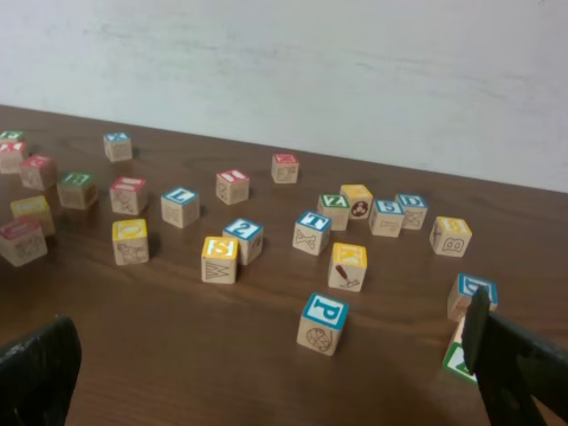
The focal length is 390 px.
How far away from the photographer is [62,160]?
0.516 m

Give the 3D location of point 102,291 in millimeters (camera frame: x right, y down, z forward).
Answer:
(-156, 68, 324)

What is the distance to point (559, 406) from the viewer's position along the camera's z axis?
7.0 centimetres

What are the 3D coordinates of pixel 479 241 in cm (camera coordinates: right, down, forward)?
(22.7, 3.4, 45.3)

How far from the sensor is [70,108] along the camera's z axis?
654 mm

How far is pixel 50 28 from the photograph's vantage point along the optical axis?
59.1cm

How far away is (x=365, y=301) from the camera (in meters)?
0.350

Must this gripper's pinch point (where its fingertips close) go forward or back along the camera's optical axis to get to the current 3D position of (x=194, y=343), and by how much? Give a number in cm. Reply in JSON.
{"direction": "forward", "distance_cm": 19.6}

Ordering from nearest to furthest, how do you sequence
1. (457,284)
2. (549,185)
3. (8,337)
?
(8,337), (457,284), (549,185)

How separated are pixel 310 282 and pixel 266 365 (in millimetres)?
101

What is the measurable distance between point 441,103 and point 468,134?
0.202ft

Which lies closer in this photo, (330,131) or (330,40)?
(330,40)

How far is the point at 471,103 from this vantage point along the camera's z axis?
21.47 inches

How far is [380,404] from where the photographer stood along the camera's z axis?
0.267m

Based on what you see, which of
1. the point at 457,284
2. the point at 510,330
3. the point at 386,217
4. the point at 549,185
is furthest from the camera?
the point at 549,185

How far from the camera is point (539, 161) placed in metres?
0.571

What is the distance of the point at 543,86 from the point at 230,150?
442 millimetres

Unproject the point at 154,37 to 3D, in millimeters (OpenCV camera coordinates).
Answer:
(-197, -266, 571)

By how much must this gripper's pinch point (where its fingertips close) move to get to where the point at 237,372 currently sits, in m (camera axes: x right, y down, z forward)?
(-0.030, 0.080, 0.180)

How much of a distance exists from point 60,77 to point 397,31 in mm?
540

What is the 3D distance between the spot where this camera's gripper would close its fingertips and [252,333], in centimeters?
22.1

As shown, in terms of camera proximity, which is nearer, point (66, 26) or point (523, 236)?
point (523, 236)

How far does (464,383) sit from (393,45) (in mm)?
426

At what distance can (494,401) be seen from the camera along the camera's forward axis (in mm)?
88

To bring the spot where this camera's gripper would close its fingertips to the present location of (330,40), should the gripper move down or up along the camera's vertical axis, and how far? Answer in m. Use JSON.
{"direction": "up", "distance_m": 0.274}

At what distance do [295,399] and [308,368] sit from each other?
27 mm

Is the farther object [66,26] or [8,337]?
[66,26]
